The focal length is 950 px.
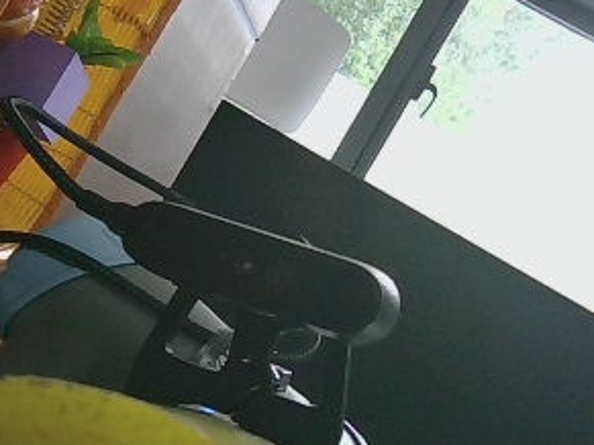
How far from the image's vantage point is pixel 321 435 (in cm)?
33.1

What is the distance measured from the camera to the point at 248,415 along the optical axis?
1.078 ft

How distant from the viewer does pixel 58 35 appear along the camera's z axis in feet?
2.709

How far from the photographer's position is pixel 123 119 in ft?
3.576

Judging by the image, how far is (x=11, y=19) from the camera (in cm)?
64.4

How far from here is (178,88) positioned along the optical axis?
1217mm
